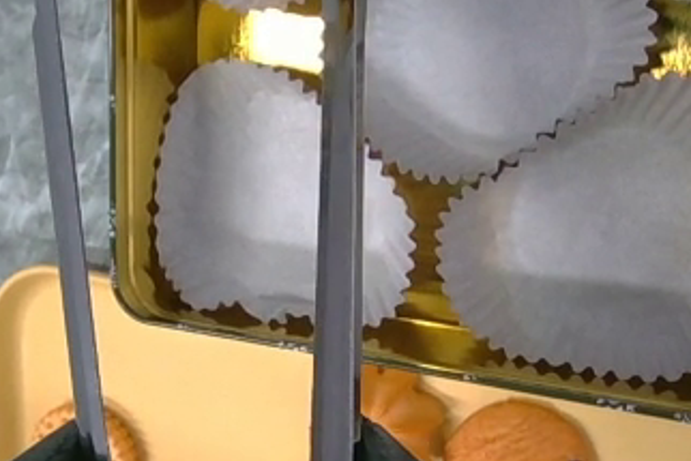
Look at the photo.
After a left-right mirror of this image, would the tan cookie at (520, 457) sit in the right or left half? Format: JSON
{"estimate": "left"}
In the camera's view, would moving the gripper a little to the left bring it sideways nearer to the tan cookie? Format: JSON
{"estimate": "no"}
